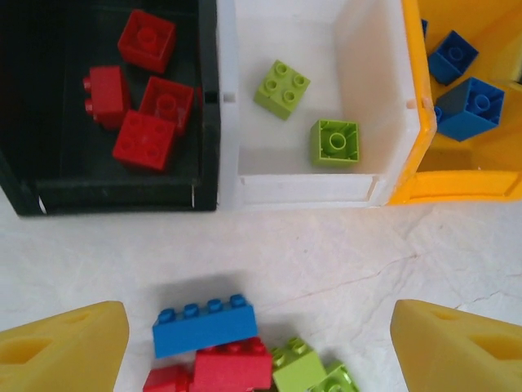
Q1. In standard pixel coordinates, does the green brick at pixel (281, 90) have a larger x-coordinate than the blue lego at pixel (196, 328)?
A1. Yes

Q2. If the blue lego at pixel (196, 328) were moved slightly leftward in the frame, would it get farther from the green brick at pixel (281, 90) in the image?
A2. Yes

